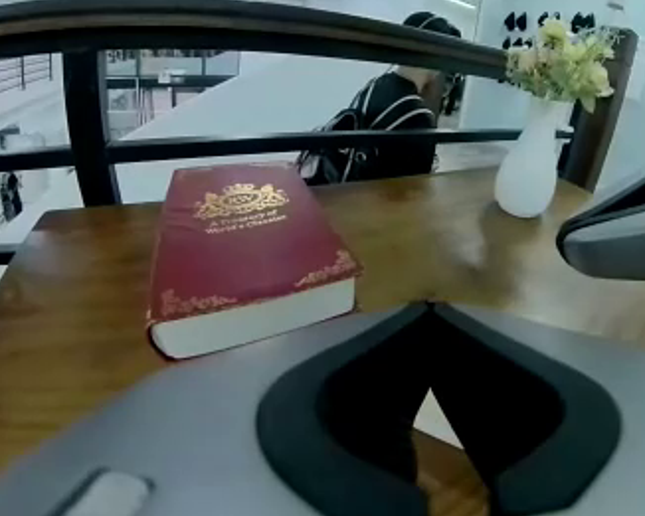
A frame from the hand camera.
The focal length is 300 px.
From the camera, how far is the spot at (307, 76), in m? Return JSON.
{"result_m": 1.774}
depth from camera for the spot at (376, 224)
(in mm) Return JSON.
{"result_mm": 401}
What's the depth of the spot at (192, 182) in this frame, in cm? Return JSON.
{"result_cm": 37.5}
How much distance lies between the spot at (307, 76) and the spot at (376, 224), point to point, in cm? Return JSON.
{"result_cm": 179.8}
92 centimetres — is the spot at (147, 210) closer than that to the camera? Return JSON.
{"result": true}
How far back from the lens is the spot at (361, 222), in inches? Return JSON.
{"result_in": 15.9}
